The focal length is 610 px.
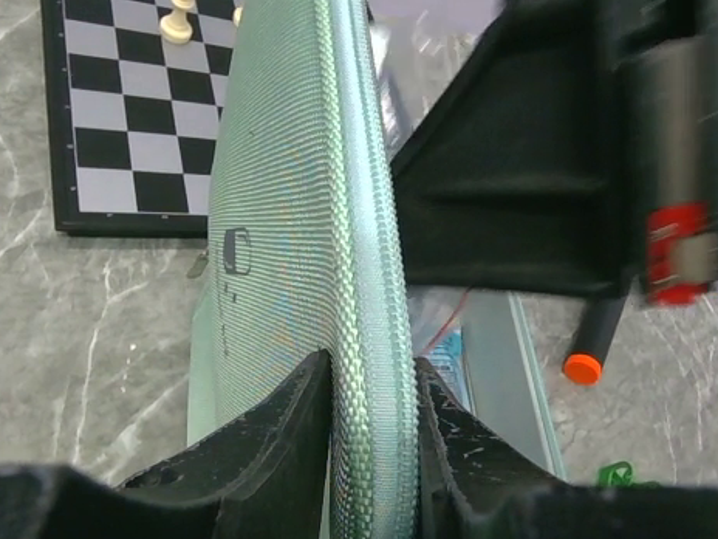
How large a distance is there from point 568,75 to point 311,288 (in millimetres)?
75

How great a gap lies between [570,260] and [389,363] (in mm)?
53

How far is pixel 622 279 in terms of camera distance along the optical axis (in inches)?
5.00

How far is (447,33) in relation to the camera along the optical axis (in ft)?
2.51

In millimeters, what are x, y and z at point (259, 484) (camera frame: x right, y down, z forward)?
(-12, 26, 74)

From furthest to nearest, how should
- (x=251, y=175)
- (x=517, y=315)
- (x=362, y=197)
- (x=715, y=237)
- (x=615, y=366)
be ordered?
(x=615, y=366) > (x=517, y=315) > (x=251, y=175) > (x=362, y=197) > (x=715, y=237)

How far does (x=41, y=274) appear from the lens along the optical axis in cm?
39.9

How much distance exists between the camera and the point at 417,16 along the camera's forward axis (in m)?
0.74

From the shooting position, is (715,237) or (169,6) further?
(169,6)

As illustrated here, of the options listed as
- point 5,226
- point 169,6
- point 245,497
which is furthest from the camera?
point 169,6

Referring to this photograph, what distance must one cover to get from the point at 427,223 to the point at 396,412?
0.190 feet

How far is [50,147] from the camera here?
428 mm

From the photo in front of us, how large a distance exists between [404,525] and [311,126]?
0.297 ft

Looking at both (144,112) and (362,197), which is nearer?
(362,197)

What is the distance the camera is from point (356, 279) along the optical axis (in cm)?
12.3

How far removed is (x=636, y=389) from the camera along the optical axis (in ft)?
1.92

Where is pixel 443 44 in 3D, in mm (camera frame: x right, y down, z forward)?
(104, -275, 747)

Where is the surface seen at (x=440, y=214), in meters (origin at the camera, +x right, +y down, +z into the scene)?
(0.021, -0.014, 0.153)

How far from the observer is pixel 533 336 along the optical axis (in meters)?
0.56

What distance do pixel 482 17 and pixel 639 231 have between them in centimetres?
73.8

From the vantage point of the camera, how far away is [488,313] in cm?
47.8

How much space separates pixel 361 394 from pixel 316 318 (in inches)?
1.14
